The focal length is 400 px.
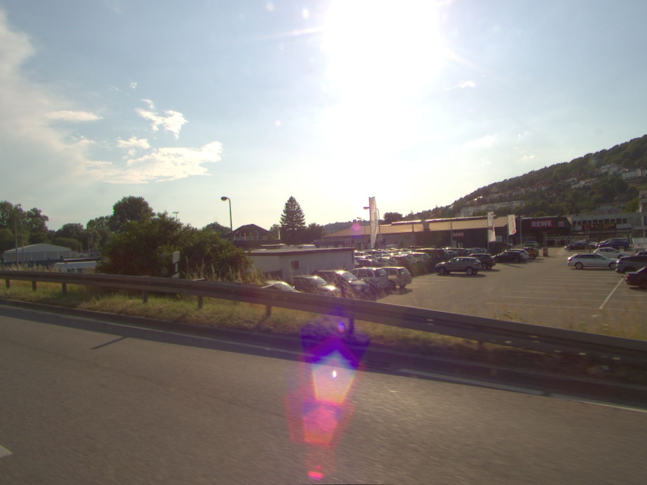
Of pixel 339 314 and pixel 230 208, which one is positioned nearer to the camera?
pixel 339 314

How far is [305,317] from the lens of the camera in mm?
7765

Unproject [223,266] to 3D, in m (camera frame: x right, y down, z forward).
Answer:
(-3.38, 0.81, 13.73)

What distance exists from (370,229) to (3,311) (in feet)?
84.6

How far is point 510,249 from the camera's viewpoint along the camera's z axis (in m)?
61.9

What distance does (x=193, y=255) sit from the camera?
1388 cm

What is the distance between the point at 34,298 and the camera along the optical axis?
11.8m

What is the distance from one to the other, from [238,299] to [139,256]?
8.14 metres

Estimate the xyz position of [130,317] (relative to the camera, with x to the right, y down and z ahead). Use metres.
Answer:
(-4.03, 1.51, 8.55)

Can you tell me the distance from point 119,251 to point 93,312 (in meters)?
5.22

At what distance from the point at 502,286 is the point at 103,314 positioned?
2554 centimetres

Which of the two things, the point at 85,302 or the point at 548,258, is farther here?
the point at 548,258

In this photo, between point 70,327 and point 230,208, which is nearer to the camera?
point 70,327

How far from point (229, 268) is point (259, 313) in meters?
6.38

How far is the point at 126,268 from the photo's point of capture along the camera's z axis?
46.1ft

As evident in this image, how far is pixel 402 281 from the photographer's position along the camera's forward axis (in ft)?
88.8

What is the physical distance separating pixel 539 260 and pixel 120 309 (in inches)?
2242

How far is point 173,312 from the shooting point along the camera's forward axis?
331 inches

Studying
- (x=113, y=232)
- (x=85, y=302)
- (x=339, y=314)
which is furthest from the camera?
(x=113, y=232)

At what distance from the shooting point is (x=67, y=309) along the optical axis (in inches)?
397

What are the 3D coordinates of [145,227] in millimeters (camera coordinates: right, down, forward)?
(-6289, -515, 14517)

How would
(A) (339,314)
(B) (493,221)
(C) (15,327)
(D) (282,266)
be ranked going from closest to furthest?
(A) (339,314) → (C) (15,327) → (D) (282,266) → (B) (493,221)

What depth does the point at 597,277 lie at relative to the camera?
31.1 meters
